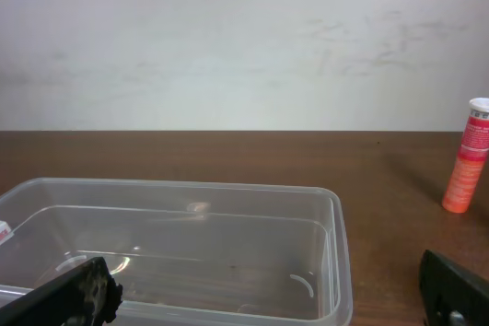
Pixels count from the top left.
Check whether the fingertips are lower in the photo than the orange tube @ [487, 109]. yes
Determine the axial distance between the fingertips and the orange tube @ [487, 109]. 228 millimetres
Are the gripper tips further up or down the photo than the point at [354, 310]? up
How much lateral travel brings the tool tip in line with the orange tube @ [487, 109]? right by 238 millimetres
